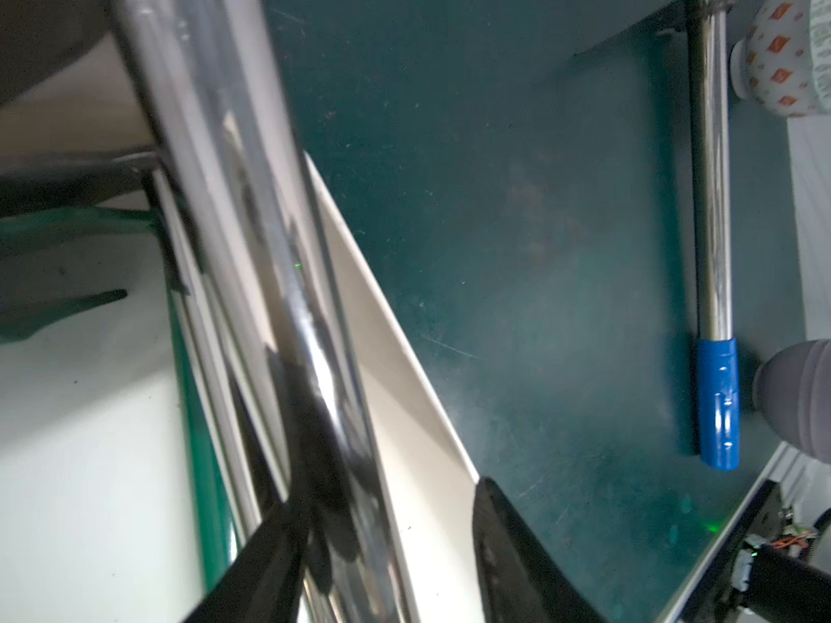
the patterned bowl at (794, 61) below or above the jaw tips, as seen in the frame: above
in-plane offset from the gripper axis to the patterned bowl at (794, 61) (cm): right 30.3, then up 12.1
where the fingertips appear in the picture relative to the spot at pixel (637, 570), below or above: above
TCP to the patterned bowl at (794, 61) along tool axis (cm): 24.7
